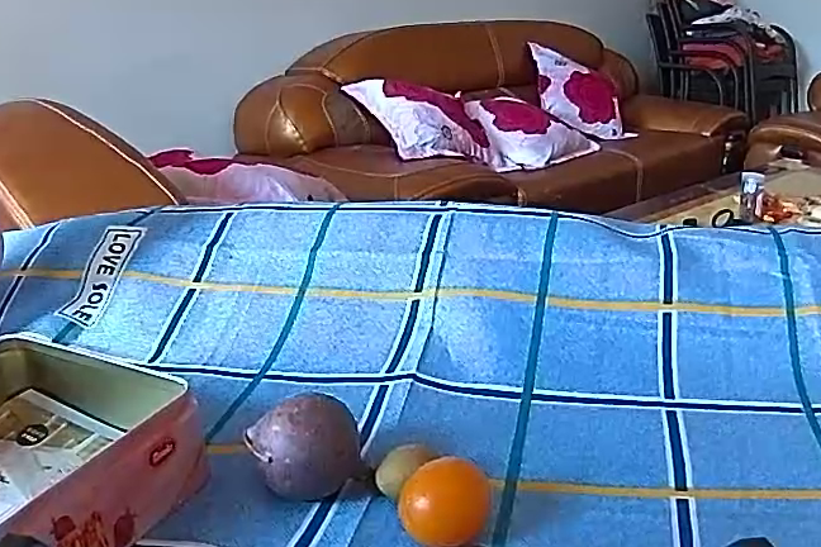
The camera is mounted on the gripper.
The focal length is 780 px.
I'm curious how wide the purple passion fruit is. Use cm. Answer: Roughly 4.8 cm
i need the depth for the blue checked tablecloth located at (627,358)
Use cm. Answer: Roughly 42.7 cm
